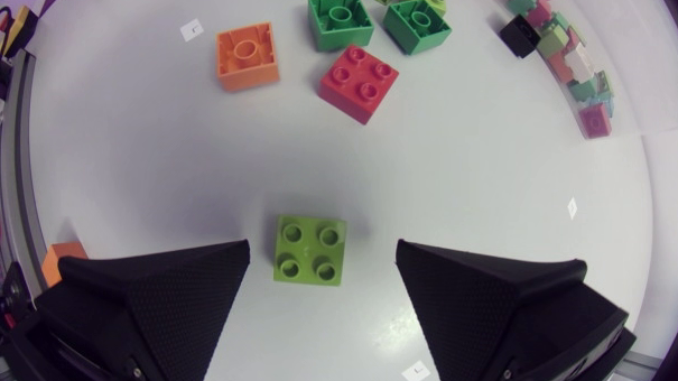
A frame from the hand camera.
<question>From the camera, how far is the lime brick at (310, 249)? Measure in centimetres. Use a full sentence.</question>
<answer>The lime brick at (310, 249) lies at roughly 11 centimetres from the camera.</answer>
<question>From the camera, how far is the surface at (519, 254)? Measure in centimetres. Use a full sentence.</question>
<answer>The surface at (519, 254) lies at roughly 15 centimetres from the camera.</answer>
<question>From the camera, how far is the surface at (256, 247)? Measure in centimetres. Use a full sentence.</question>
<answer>The surface at (256, 247) lies at roughly 13 centimetres from the camera.</answer>
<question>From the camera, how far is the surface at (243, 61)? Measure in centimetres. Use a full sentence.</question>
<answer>The surface at (243, 61) lies at roughly 11 centimetres from the camera.</answer>
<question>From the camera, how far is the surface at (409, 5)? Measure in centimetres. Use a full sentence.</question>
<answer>The surface at (409, 5) lies at roughly 13 centimetres from the camera.</answer>
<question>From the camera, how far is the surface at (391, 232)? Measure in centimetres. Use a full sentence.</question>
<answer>The surface at (391, 232) lies at roughly 14 centimetres from the camera.</answer>
